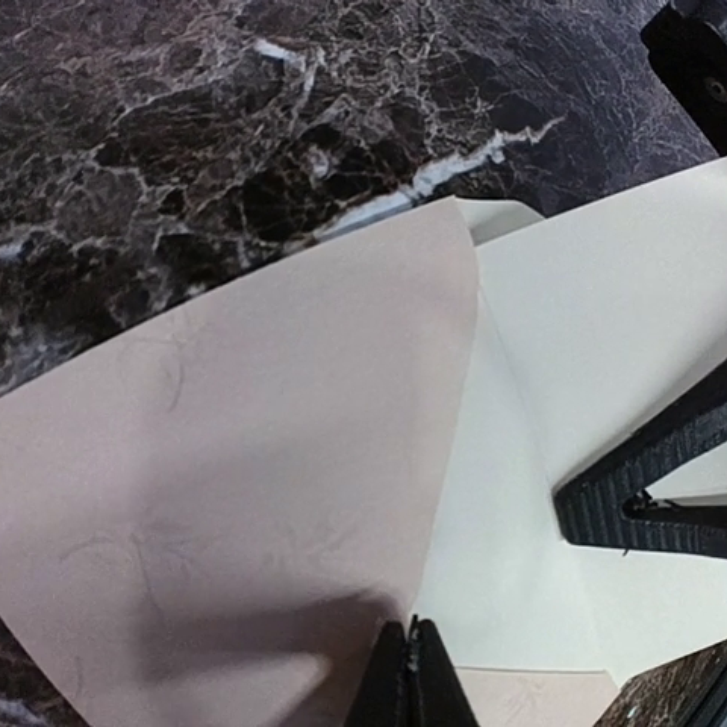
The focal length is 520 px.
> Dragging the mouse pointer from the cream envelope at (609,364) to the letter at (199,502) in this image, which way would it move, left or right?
left
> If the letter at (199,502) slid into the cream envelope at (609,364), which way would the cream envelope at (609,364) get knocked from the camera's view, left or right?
right
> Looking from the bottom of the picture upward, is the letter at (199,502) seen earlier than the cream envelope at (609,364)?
yes
